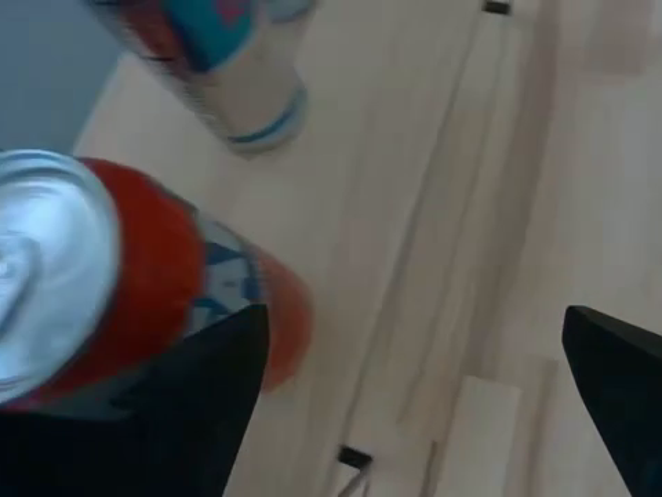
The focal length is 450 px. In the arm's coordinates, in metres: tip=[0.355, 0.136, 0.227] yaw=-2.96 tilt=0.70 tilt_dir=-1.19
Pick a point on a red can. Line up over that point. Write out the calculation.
Red can: pixel (65, 276)
Spot straight below the gripper: (454, 382)
Offset right in the picture ≈ -0.066 m
Offset up in the picture ≈ 0.006 m
Picture right, in the arm's axes = (cos(yaw), sin(yaw)) = (cos(-2.96), sin(-2.96)) = (-0.984, -0.181)
Picture up, in the arm's axes = (-sin(yaw), cos(yaw)) = (0.181, -0.984)
Move = offset right × picture right + offset up × picture up = -0.066 × (-0.984, -0.181) + 0.006 × (0.181, -0.984) = (0.066, 0.006) m
Goal = tip + move = (0.355, 0.136) + (0.066, 0.006) = (0.421, 0.142) m
Length of the move = √(0.066² + 0.006²) = 0.066 m
Lined up already (within 0.02 m)? 0.066 ≥ 0.02, so no
